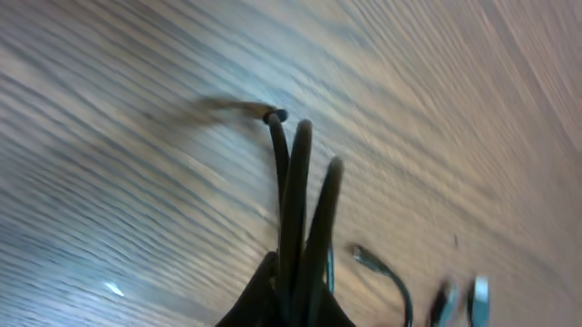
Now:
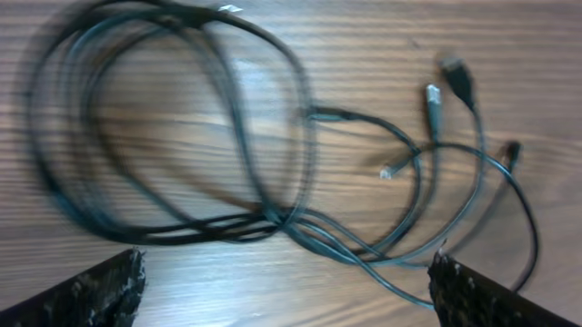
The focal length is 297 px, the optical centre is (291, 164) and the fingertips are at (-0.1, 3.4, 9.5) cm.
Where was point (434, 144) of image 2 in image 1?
out of view
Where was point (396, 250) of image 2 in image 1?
out of view
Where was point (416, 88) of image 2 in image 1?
[439, 280]
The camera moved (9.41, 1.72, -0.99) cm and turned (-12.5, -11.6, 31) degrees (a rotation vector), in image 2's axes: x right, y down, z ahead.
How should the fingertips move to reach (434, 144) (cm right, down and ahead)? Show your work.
Same point in image 1: out of view, so can't triangulate
Depth by eye ≈ 25.7 cm
Right of the camera = (x - centre x) × depth / focal length = (434 - 291) × 25.7 / 297 = 12.4 cm
Down from the camera = (y - centre y) × depth / focal length = (144 - 164) × 25.7 / 297 = -1.7 cm
Offset = (right, down, depth) - fingertips = (12.4, -1.7, 25.7) - (-0.1, 3.4, 9.5) = (12.5, -5.1, 16.2) cm
If I closed now, would that point be between the fingertips? no
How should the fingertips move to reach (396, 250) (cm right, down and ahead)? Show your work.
Same point in image 1: out of view, so can't triangulate
Depth by eye ≈ 27.3 cm
Right of the camera = (x - centre x) × depth / focal length = (396 - 291) × 27.3 / 297 = 9.7 cm
Down from the camera = (y - centre y) × depth / focal length = (250 - 164) × 27.3 / 297 = 7.9 cm
Offset = (right, down, depth) - fingertips = (9.7, 7.9, 27.3) - (-0.1, 3.4, 9.5) = (9.8, 4.5, 17.8) cm
If I closed now, would that point be between the fingertips? no
